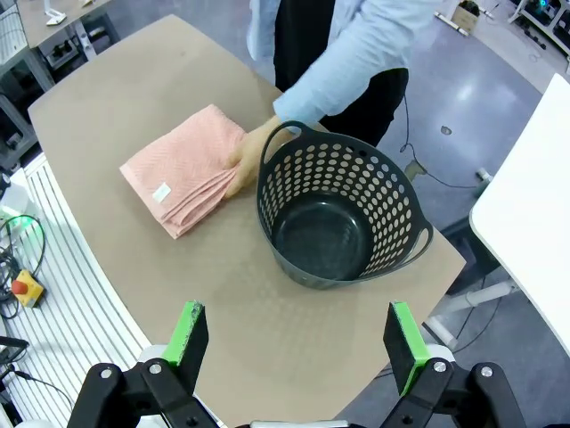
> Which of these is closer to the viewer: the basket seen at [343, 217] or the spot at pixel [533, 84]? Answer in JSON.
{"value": "basket seen at [343, 217]"}
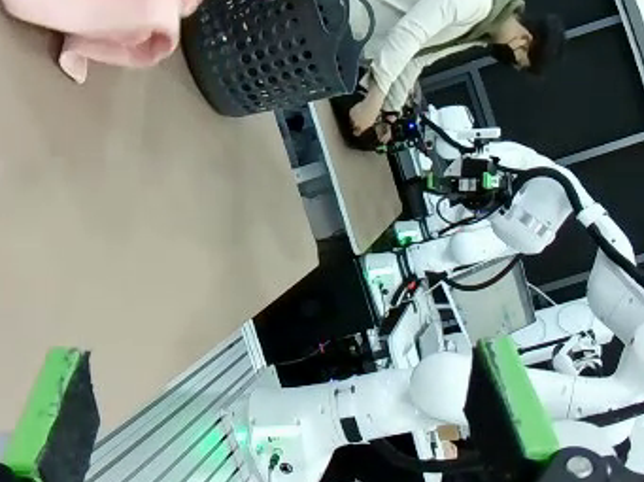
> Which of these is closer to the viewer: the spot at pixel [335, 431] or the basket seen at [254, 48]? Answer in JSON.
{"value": "basket seen at [254, 48]"}
